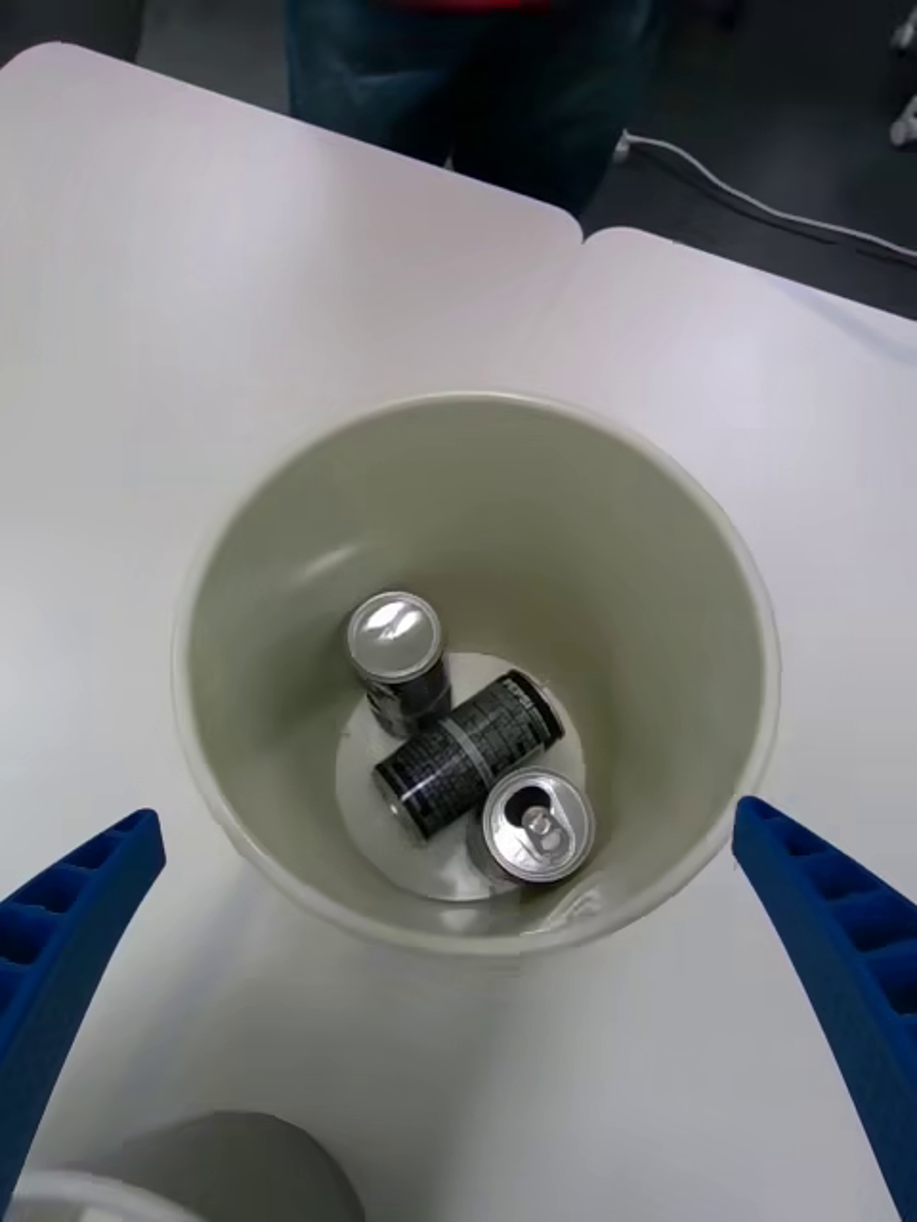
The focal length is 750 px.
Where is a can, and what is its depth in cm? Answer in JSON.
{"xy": [457, 766], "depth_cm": 40.6}
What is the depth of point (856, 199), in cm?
191.1
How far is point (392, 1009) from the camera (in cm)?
41.0
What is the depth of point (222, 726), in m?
0.27
